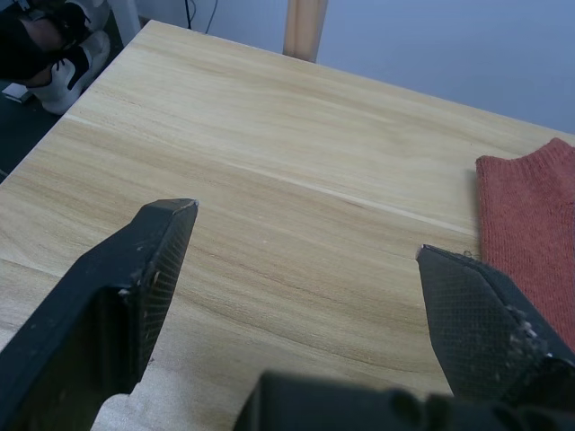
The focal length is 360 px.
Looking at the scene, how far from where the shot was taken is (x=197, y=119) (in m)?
0.222

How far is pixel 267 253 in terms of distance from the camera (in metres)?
0.174

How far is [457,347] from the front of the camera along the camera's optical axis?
79mm

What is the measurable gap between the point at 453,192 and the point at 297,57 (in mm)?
156

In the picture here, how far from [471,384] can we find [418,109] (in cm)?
20.7

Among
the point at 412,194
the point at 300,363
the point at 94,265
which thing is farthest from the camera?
the point at 412,194

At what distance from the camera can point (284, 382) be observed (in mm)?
51

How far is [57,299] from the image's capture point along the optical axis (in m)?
0.058

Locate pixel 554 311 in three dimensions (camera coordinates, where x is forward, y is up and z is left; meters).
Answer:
(0.156, -0.043, -0.122)

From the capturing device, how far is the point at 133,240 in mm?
69

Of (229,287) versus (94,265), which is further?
(229,287)

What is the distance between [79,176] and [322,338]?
15.0 centimetres

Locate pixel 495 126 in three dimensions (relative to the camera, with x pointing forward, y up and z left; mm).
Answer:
(233, 59, -142)

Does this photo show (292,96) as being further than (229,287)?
Yes

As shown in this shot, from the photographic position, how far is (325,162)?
8.33 inches

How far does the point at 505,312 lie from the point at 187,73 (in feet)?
0.792

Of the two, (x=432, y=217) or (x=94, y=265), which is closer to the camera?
(x=94, y=265)

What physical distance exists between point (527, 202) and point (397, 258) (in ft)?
0.282

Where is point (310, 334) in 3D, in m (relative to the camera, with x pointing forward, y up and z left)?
(0.153, -0.052, -0.012)

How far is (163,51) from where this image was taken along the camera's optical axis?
0.844 ft

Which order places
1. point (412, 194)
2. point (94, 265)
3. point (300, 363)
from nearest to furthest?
point (94, 265)
point (300, 363)
point (412, 194)

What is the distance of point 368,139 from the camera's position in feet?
0.741
